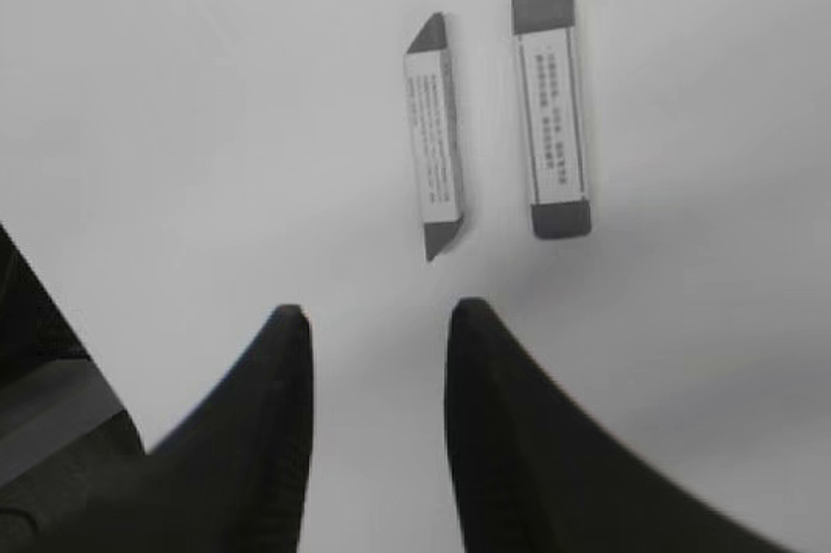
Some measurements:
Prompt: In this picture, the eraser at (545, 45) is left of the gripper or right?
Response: right

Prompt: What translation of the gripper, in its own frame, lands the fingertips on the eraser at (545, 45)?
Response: 1.7 inches right, 1.2 inches up, 3.6 inches forward

